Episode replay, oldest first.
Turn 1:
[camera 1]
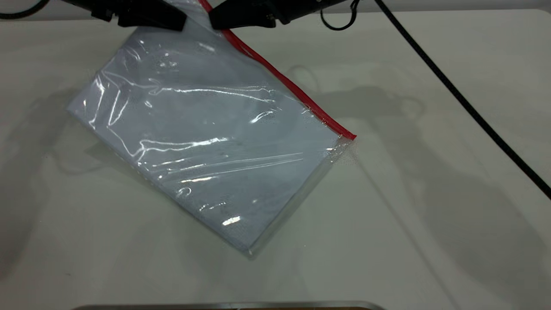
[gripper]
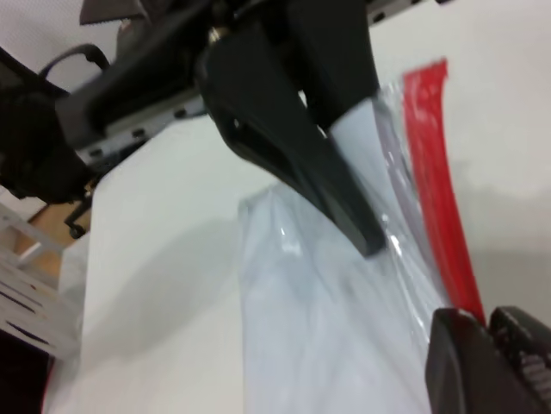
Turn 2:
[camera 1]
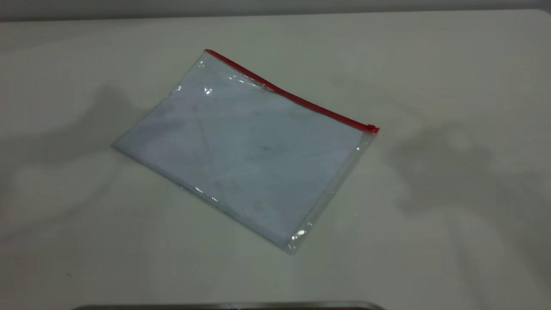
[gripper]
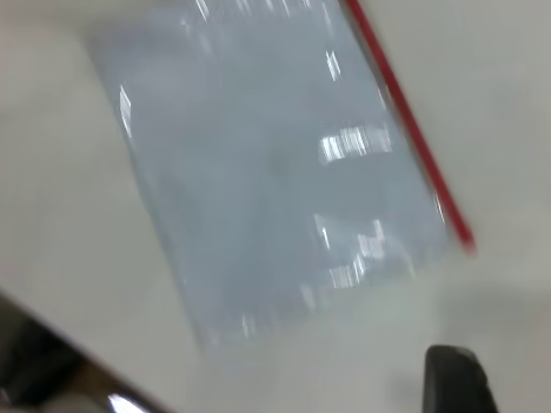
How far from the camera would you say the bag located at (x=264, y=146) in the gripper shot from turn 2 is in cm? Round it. Estimated at 57 centimetres.
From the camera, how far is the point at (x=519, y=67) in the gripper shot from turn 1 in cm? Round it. 31 centimetres from the camera.
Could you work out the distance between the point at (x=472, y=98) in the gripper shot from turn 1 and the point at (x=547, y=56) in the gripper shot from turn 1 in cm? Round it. The distance is about 5 centimetres.
